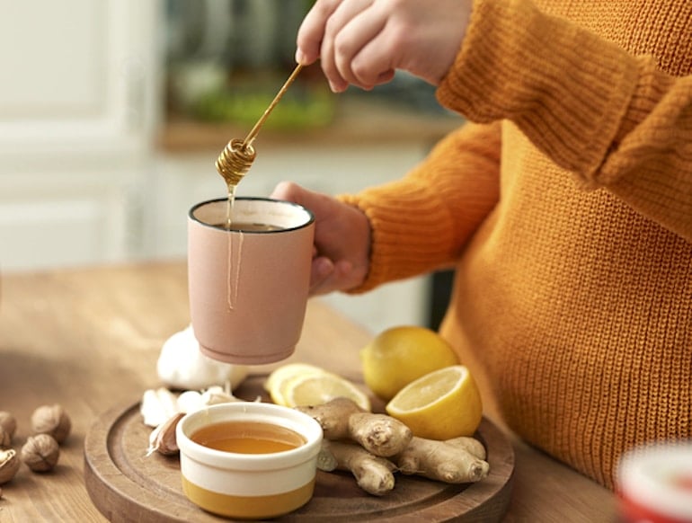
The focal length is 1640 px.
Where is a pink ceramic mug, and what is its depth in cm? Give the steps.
Position in the image: (249, 277)
Edges: (243, 363), (252, 198)
Size in the image = sqrt((252 - 243)^2 + (363 - 198)^2) = 165 px
Real size: about 11.1 cm
Depth = focal length * real size / size in the image = 1640 * 11.1 / 165 = 110.3 cm
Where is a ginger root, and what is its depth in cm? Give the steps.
Position in the image: (390, 448)
Edges: (297, 407), (487, 472)
Size in the image = sqrt((487 - 297)^2 + (472 - 407)^2) = 201 px
Real size: about 13.3 cm
Depth = focal length * real size / size in the image = 1640 * 13.3 / 201 = 108.5 cm
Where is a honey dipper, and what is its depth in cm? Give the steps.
Position in the image: (244, 147)
Edges: (224, 179), (299, 64)
Size in the image = sqrt((299 - 224)^2 + (179 - 64)^2) = 137 px
Real size: about 9.2 cm
Depth = focal length * real size / size in the image = 1640 * 9.2 / 137 = 110.1 cm
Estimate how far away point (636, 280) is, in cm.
111.4
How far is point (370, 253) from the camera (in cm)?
128.4
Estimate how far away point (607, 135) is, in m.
1.00
